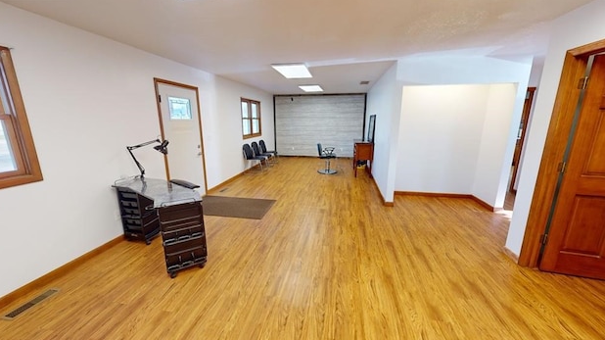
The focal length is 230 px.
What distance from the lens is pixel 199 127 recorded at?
4.33 metres

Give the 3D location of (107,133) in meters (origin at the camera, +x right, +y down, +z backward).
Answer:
(-2.25, -0.42, -2.59)

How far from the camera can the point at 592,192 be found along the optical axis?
2.02 metres

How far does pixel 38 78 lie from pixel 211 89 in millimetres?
2865

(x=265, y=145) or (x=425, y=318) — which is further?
(x=265, y=145)

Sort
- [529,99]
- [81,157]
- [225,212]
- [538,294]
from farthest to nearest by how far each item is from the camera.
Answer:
1. [529,99]
2. [225,212]
3. [81,157]
4. [538,294]

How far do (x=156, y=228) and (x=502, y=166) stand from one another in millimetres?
5191

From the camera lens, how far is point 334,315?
1.76 meters

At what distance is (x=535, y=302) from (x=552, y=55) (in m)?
2.20

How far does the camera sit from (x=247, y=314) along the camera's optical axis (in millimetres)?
1779

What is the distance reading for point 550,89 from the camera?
209 centimetres

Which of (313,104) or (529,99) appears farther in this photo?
(313,104)

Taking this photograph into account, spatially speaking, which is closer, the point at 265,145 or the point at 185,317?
the point at 185,317

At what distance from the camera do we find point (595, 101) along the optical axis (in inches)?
74.5

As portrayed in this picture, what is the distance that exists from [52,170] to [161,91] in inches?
67.8

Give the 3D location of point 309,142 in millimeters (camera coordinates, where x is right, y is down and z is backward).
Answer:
(285, -1082, -8897)

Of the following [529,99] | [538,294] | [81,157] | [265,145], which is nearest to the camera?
[538,294]

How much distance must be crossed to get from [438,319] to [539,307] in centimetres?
90

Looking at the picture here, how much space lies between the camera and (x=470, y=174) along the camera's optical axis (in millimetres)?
4277

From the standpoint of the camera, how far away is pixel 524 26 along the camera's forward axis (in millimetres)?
2241

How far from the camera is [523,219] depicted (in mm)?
2355

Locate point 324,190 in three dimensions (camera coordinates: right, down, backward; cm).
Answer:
(48, 45, -494)

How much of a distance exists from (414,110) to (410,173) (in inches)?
48.3
